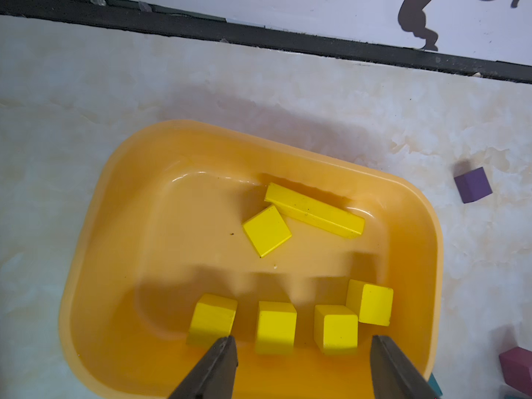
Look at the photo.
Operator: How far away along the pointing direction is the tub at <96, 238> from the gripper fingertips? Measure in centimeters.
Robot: 6.5
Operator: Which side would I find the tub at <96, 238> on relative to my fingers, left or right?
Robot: left
